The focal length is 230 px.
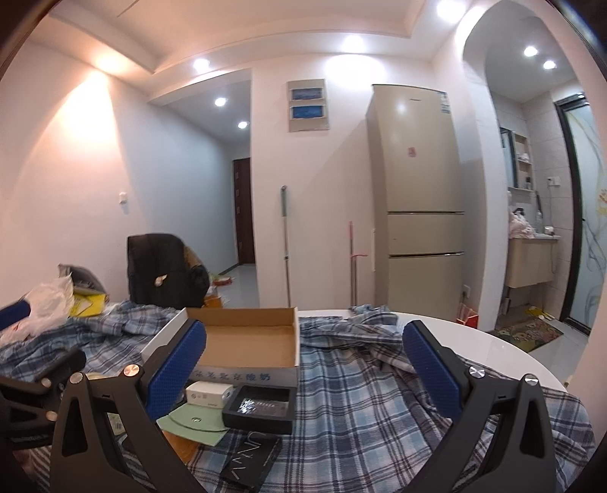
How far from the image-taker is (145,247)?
137.6cm

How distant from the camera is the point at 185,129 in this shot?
263.6 cm

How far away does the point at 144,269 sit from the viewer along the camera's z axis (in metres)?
1.36

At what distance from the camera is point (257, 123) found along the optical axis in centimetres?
170.6

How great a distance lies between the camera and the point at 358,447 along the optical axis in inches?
6.66

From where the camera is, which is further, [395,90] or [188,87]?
[188,87]

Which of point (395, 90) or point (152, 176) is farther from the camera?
point (152, 176)

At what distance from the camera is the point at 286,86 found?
162.2cm

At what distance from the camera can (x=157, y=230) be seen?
2.23m

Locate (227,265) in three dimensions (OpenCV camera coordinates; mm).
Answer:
(-1384, 224, 4150)

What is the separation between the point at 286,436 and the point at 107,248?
2.12 m

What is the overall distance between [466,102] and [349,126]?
0.99 m

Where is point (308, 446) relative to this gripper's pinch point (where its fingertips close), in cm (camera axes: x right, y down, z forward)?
(0.5, 16.0, 4.7)

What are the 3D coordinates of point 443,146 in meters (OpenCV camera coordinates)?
(0.851, -0.649, 1.114)

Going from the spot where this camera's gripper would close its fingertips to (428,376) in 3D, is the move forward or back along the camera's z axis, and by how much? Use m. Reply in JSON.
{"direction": "back", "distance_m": 0.055}

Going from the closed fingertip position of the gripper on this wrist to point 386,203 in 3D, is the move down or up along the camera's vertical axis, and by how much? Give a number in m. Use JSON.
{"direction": "up", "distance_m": 0.327}

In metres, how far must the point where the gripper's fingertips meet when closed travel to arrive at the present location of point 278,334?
0.32

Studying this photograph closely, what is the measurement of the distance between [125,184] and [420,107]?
249.9cm

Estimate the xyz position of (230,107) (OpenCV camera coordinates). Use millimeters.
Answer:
(-951, -1922, 2520)

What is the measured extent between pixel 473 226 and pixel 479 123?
30.52 inches

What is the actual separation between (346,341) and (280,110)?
188.3 centimetres

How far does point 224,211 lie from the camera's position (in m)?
4.10

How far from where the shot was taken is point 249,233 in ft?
14.87

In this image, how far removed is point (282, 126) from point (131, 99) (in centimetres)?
168.4

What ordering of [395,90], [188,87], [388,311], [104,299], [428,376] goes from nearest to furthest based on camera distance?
[428,376] < [388,311] < [104,299] < [395,90] < [188,87]

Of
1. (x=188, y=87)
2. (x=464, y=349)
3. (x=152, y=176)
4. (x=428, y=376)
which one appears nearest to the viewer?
(x=428, y=376)

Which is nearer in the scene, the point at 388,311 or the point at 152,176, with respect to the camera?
the point at 388,311
